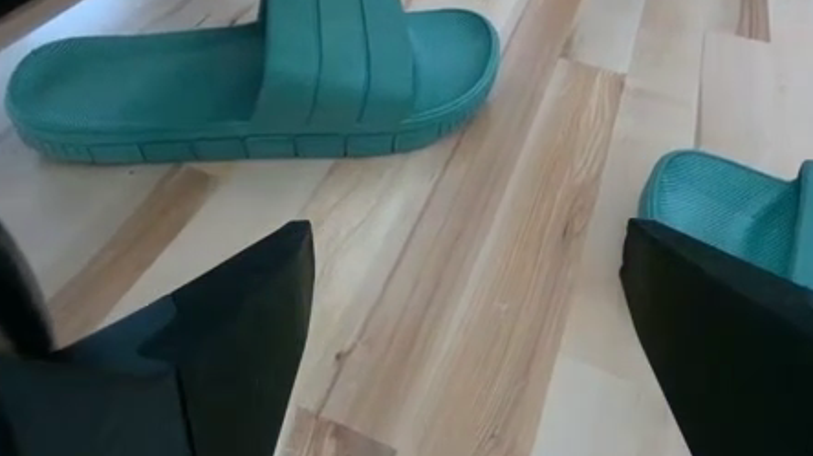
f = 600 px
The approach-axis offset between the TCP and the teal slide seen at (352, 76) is 183 mm.
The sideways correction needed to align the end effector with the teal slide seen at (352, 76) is 41 mm to the left.
